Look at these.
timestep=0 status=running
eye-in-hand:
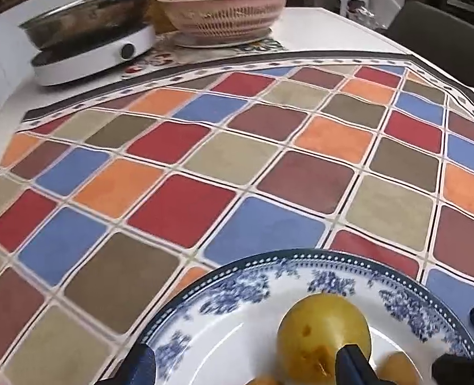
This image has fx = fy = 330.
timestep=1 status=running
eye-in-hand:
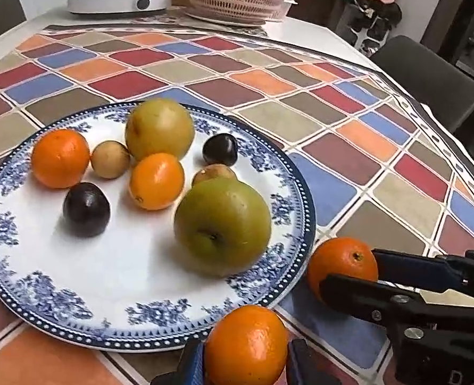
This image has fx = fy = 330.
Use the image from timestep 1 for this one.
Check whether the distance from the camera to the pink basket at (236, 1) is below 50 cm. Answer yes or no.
No
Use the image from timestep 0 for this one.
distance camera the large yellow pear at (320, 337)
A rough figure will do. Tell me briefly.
13 cm, roughly.
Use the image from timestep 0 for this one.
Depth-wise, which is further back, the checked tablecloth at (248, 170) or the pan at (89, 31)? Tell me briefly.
The pan is the more distant one.
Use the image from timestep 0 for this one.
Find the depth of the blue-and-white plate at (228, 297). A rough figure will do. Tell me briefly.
The camera is 19 cm from the blue-and-white plate at (228, 297).
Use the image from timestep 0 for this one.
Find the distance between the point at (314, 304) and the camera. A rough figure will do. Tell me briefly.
Looks like 14 cm.
